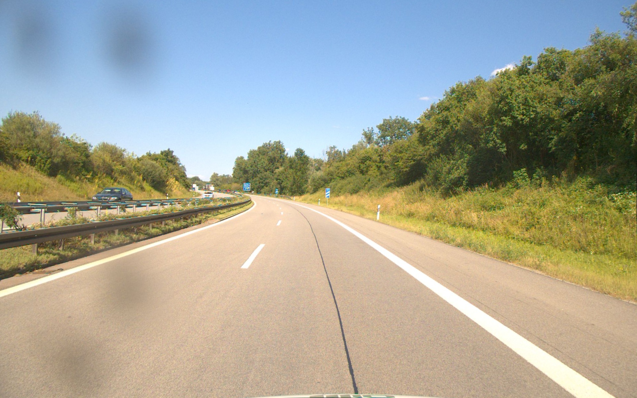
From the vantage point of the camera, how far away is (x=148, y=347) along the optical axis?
18.2ft

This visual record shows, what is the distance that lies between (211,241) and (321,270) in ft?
26.4

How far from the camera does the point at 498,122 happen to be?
102 feet

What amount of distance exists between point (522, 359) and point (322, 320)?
2.54 metres

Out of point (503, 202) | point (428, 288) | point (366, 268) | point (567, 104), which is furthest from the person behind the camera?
point (503, 202)

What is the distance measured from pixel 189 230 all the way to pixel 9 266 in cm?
1421

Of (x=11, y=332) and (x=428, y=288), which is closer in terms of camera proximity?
(x=11, y=332)

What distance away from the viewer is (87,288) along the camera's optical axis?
9.20 meters

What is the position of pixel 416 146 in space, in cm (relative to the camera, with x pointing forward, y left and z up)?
(5880, -1016, 511)

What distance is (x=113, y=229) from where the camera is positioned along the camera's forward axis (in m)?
15.9

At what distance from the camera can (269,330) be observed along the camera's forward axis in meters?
6.27

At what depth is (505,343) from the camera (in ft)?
18.8

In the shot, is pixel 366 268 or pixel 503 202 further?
pixel 503 202

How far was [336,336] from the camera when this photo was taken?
5.93 m

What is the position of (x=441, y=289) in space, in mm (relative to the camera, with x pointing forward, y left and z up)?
(9106, -2003, -1509)

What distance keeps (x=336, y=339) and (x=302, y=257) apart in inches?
309

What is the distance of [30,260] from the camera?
1130cm

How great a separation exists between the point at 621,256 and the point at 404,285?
8.94 m

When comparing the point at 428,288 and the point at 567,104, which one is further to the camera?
the point at 567,104

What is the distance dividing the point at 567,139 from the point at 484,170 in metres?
10.1

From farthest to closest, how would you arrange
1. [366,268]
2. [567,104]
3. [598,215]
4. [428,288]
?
[567,104] > [598,215] > [366,268] > [428,288]

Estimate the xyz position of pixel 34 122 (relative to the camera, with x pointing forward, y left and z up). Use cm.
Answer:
(5446, 2947, 711)

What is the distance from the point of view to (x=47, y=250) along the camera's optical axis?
1290 cm
